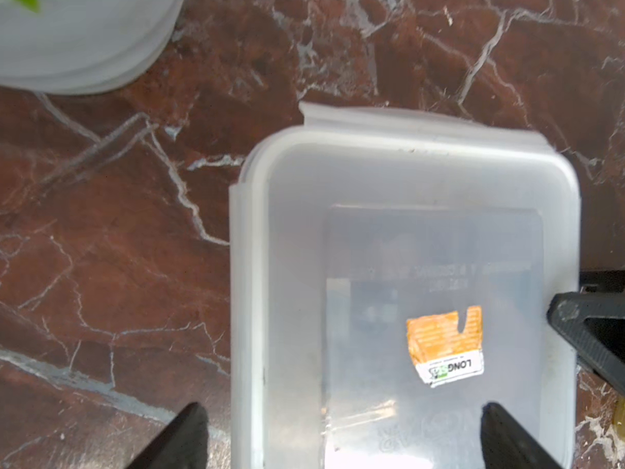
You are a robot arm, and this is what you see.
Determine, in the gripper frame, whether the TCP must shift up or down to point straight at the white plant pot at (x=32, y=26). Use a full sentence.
For pointing at the white plant pot at (x=32, y=26), the required vertical shift in gripper coordinates is up.
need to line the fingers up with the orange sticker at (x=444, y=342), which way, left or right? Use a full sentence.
Measured against the claw, the orange sticker at (x=444, y=342) lies right.
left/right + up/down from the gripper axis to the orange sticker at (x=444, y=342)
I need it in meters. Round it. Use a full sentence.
To line the gripper up with the orange sticker at (x=444, y=342) in its own frame, it should move 0.05 meters right and 0.04 meters down.
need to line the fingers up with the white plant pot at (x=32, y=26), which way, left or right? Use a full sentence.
Measured against the claw, the white plant pot at (x=32, y=26) lies left.
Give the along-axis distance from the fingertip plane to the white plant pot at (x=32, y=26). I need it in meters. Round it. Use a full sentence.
The approach depth from the fingertips to the white plant pot at (x=32, y=26) is about 0.03 meters.
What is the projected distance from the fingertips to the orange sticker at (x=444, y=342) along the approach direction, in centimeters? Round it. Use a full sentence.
Projected onto the approach axis, the distance from the fingertips to the orange sticker at (x=444, y=342) comes to 7 centimeters.
